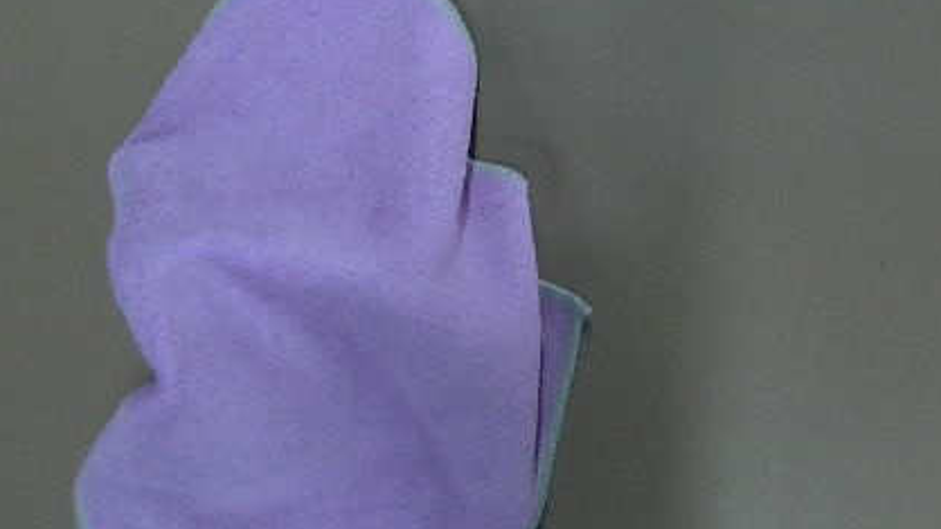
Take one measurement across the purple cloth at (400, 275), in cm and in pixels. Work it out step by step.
Actual size ≈ 14.3 cm
Endpoints: (111, 244), (568, 293)
Apparent size = √((568 - 111)² + (293 - 244)²) = 460 px
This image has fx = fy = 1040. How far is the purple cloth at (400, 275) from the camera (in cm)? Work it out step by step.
Distance = focal length · actual size / apparent size = 1040 · 14.3 / 460 = 32.3 cm
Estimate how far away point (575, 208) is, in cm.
35.6
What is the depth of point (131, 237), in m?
0.316
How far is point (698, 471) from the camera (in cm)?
34.4
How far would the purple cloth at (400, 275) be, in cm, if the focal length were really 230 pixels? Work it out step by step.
Distance = focal length · actual size / apparent size = 230 · 14.3 / 460 = 7.2 cm
